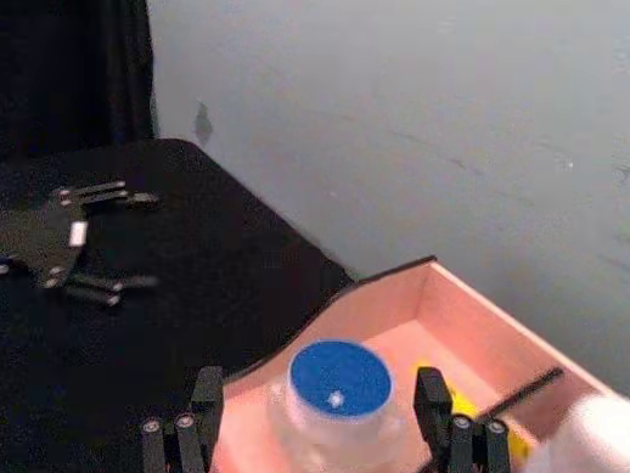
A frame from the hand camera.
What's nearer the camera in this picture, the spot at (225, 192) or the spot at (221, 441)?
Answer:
That's the spot at (221, 441).
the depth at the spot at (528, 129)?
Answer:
Its depth is about 34.0 centimetres.
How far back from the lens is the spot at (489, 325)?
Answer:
Close to 31.0 centimetres.
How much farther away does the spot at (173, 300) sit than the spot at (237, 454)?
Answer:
22.4 centimetres.
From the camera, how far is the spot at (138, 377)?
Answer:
I'd say 40.2 centimetres.
